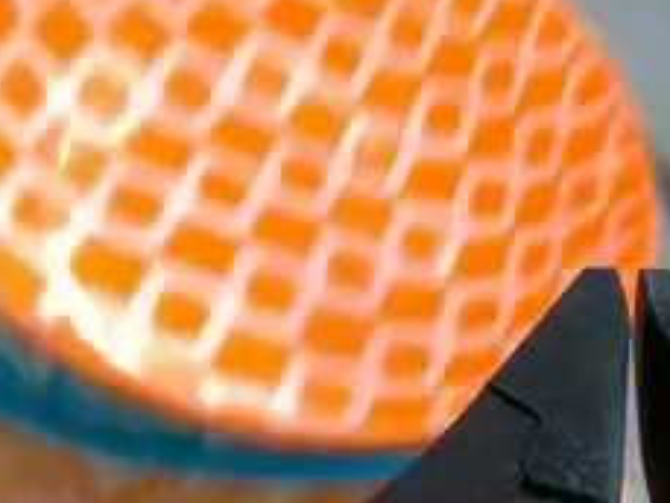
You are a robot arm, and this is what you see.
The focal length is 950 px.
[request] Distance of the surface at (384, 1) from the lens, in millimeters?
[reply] 176 millimeters
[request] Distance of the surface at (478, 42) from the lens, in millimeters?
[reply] 173 millimeters
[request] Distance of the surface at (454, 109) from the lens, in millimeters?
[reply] 169 millimeters
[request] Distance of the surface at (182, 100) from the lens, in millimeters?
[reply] 164 millimeters
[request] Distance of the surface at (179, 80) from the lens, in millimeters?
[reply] 165 millimeters
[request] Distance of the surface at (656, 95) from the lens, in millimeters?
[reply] 1841 millimeters
